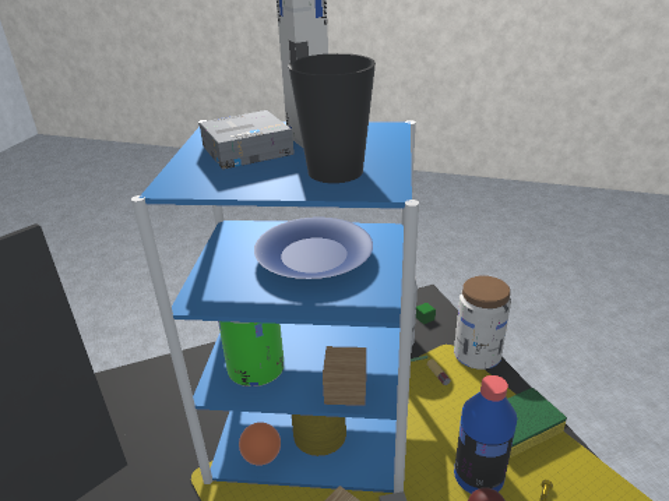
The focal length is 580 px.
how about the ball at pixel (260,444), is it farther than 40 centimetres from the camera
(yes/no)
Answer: yes
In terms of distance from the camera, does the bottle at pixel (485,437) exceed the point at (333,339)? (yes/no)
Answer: no
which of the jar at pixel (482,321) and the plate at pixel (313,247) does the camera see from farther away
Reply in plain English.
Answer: The jar is the farther one.
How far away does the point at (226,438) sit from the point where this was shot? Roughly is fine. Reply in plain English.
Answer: Estimated at 82 centimetres.
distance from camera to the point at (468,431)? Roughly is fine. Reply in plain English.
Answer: Maybe 69 centimetres.
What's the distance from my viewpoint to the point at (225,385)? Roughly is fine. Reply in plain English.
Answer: Approximately 72 centimetres.
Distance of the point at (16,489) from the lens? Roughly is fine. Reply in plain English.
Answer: 57 centimetres, roughly.
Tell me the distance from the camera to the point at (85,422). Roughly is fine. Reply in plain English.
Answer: It's roughly 61 centimetres from the lens.
